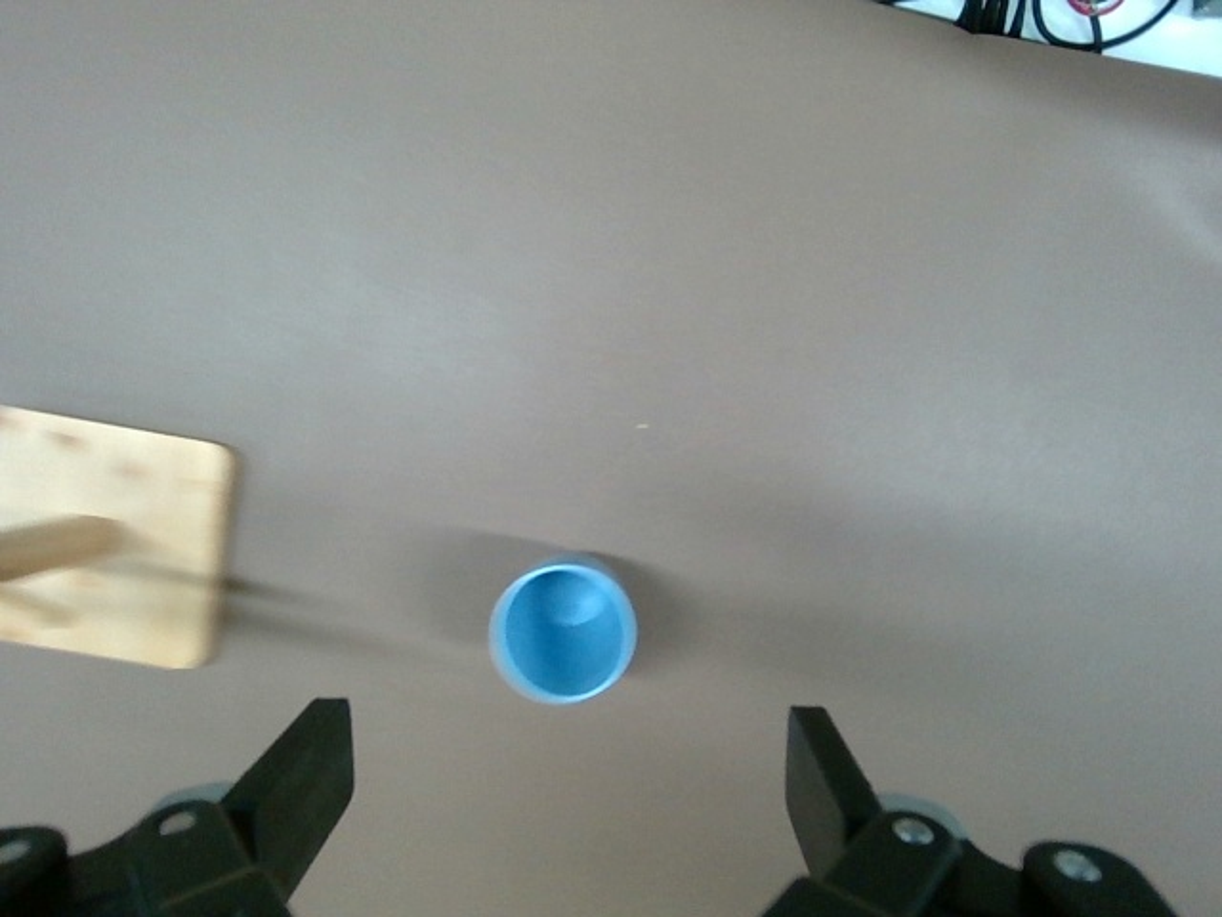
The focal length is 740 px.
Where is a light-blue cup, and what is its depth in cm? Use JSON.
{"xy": [562, 631], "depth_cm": 50.9}
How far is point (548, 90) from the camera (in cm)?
49.6
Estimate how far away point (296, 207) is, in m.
0.497
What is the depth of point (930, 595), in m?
0.530
